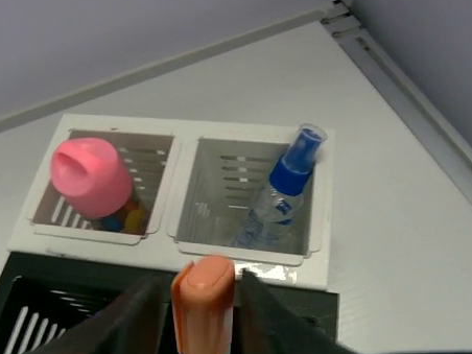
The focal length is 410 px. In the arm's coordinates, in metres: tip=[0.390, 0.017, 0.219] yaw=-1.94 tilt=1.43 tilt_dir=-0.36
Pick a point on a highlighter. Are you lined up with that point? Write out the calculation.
Highlighter: pixel (204, 288)
Going straight down, the gripper lands at: (199, 282)
Offset right in the picture: about 0.003 m
Offset up in the picture: about -0.007 m
Picture right, in the arm's axes = (cos(yaw), sin(yaw)) = (cos(-1.94), sin(-1.94)) = (-0.361, -0.933)
Picture up, in the arm's axes = (-sin(yaw), cos(yaw)) = (0.933, -0.361)
Move = offset right * picture right + offset up * picture up = 0.003 * (-0.361, -0.933) + (-0.007) * (0.933, -0.361) = (-0.008, 0.000) m
Goal = tip + move = (0.390, 0.017) + (-0.008, 0.000) = (0.382, 0.017) m
Distance to move = sqrt((-0.008)^2 + 0.000^2) = 0.008 m
Lined up (within 0.02 m)? 0.008 < 0.02, so yes
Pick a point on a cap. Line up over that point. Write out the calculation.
Cap: pixel (88, 169)
Going straight down, the gripper lands at: (199, 282)
Offset right in the picture: about -0.073 m
Offset up in the picture: about 0.094 m
Picture right, in the arm's axes = (cos(yaw), sin(yaw)) = (cos(-1.94), sin(-1.94)) = (-0.361, -0.933)
Picture up, in the arm's axes = (-sin(yaw), cos(yaw)) = (0.933, -0.361)
Move = offset right * picture right + offset up * picture up = -0.073 * (-0.361, -0.933) + 0.094 * (0.933, -0.361) = (0.114, 0.034) m
Goal = tip + move = (0.390, 0.017) + (0.114, 0.034) = (0.504, 0.051) m
Distance to move = sqrt(0.114^2 + 0.034^2) = 0.119 m
Already lined up (within 0.02 m)? 0.119 >= 0.02, so no
